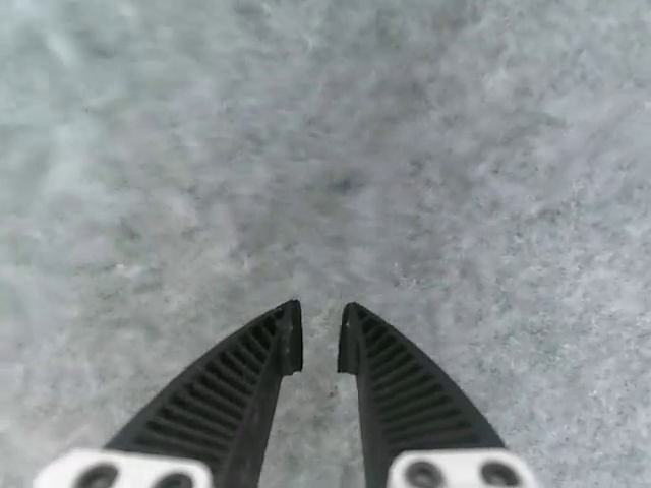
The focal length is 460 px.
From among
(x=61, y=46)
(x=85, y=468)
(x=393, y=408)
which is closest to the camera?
(x=85, y=468)

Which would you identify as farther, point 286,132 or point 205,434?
point 286,132

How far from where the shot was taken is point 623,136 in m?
0.14

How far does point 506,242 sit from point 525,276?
0.01 meters

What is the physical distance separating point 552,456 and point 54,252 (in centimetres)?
17.4

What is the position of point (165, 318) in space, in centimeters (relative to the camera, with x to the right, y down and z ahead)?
(-5.0, 2.5, 14.8)

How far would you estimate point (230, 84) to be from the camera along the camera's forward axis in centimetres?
13.7

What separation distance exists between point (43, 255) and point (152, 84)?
0.06 metres

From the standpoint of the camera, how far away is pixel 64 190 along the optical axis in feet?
0.47

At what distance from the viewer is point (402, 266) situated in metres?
0.14

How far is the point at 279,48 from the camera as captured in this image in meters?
0.14

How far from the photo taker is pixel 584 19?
133 mm

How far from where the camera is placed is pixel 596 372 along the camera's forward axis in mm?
149

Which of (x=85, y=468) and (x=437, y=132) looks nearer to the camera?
(x=85, y=468)

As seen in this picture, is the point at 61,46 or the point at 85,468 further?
the point at 61,46

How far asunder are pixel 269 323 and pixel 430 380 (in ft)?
0.14

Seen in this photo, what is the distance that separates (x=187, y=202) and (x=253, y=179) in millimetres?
22

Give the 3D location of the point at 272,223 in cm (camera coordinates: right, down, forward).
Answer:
(-1.5, -0.5, 14.3)

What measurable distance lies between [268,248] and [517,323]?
3.24 inches

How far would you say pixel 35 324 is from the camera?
0.489 feet

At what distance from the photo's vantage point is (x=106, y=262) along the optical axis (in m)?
0.14

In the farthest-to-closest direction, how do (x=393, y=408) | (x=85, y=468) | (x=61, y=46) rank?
(x=61, y=46), (x=393, y=408), (x=85, y=468)

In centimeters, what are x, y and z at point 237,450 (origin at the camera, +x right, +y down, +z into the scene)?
(-1.5, 3.7, 8.2)
